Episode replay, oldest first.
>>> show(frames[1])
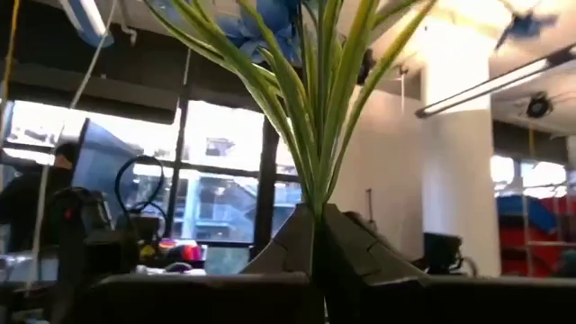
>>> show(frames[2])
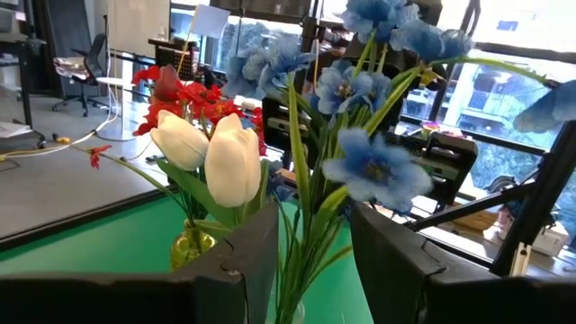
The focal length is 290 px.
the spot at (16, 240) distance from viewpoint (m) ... 0.48
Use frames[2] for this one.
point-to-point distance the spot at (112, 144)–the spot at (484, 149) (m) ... 4.14
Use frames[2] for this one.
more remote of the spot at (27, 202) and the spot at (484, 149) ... spot at (484, 149)
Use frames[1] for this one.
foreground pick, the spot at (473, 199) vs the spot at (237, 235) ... spot at (473, 199)
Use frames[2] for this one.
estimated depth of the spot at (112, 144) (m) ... 3.22
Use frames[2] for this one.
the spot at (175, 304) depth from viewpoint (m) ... 0.04
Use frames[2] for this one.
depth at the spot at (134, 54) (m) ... 4.00
